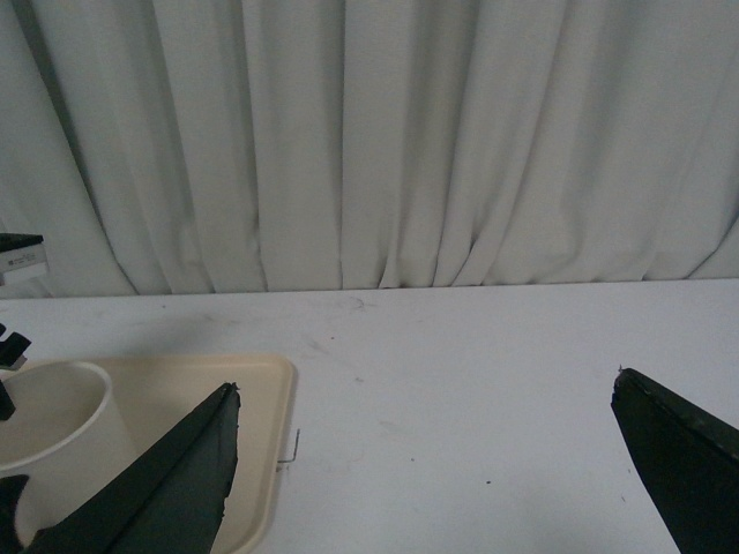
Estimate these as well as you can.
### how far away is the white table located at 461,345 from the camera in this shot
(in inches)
20.4

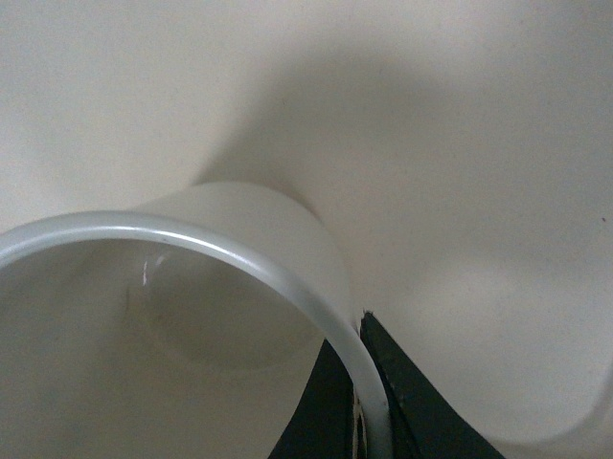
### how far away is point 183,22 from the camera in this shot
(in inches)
5.6

